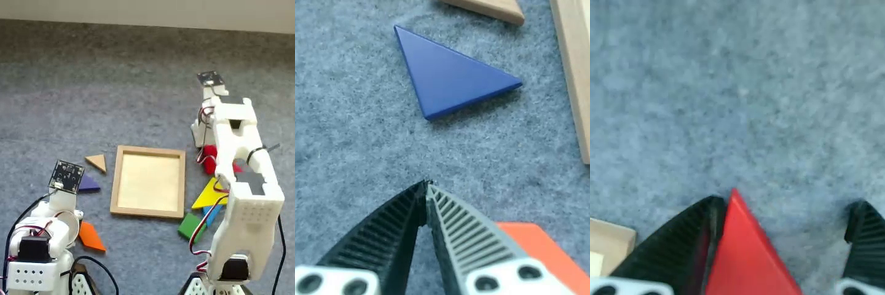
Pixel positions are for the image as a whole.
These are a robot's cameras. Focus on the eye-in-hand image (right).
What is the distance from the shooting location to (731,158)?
4.14 inches

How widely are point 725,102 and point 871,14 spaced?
0.182ft

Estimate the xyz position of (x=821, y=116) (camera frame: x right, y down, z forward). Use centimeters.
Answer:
(3.0, -1.1, 9.9)

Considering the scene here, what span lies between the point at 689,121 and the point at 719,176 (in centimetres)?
2.4

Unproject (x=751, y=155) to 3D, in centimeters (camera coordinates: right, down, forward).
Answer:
(0.5, 0.3, 10.5)

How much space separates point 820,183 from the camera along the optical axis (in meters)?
0.107

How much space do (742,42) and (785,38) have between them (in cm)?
1.4

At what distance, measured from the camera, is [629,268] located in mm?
80

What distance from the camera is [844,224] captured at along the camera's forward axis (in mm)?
113

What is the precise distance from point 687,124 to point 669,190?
2.8 centimetres

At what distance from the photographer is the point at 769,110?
99mm

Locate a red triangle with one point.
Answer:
[745, 256]

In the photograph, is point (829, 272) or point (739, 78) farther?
point (829, 272)

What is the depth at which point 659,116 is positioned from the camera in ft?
0.331

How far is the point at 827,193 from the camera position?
10.9 centimetres

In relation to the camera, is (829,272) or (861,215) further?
(829,272)

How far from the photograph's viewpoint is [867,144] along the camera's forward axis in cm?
10.2
